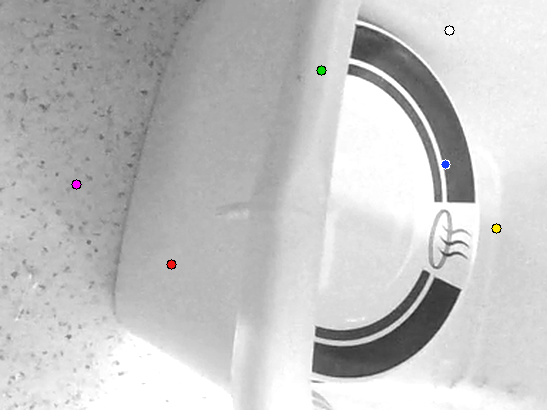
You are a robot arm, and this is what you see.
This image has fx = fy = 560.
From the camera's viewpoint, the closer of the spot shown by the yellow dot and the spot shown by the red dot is the spot shown by the red dot.
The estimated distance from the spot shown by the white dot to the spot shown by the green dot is twenty-one centimetres.
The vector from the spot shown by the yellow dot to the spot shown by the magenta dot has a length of thirty-one centimetres.
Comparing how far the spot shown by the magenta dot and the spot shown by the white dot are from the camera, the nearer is the spot shown by the magenta dot.
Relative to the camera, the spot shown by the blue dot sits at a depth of thirty-three centimetres.
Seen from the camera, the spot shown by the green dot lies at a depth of twelve centimetres.
